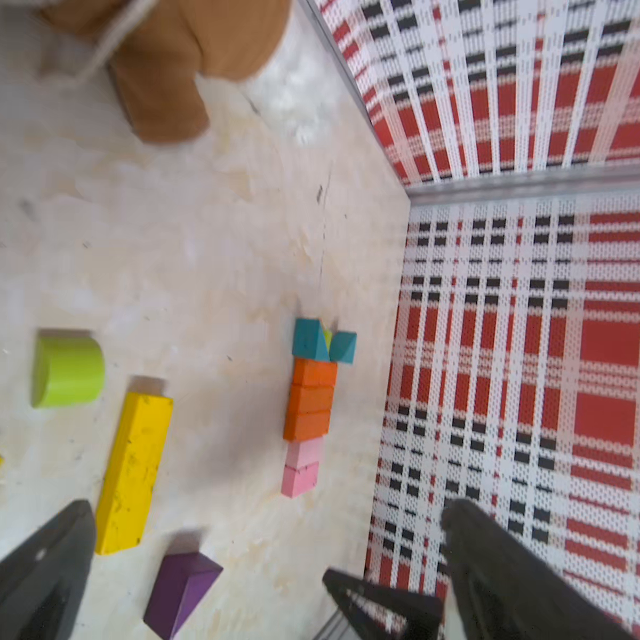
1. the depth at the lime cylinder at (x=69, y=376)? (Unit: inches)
7.3 in or so.
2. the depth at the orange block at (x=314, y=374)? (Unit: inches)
16.3 in or so.
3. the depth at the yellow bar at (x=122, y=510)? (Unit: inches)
8.6 in or so.
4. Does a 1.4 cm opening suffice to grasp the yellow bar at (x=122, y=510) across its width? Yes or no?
no
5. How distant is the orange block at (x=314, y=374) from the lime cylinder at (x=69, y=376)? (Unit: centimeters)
I get 28.0 cm.
